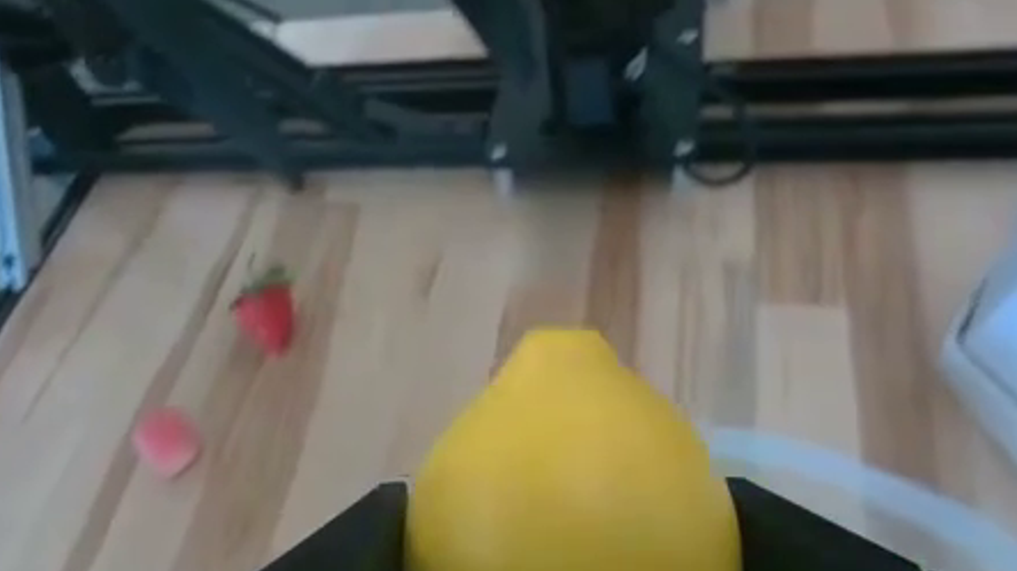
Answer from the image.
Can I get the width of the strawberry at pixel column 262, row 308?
Probably around 3.2 centimetres.

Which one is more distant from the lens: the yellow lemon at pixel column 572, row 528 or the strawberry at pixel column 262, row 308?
Farther: the strawberry

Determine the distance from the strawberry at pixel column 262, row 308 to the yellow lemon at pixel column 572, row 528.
Just about 35.1 centimetres.

